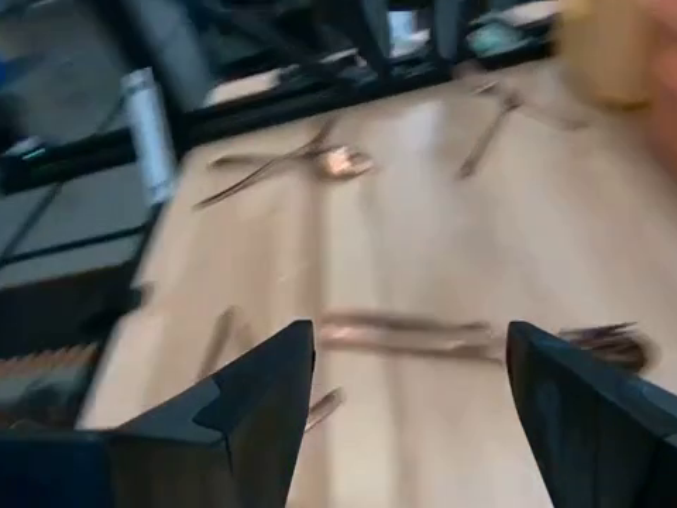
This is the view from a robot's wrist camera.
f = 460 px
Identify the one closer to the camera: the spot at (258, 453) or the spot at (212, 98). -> The spot at (258, 453) is nearer.
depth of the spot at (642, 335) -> Around 26 cm.
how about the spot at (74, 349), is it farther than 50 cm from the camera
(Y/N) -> N.
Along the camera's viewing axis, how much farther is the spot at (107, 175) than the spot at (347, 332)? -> Around 28 cm, I think.
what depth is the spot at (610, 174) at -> About 36 cm.
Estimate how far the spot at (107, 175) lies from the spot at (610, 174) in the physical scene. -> It's about 57 cm.
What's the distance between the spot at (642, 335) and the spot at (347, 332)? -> Estimated: 19 cm.
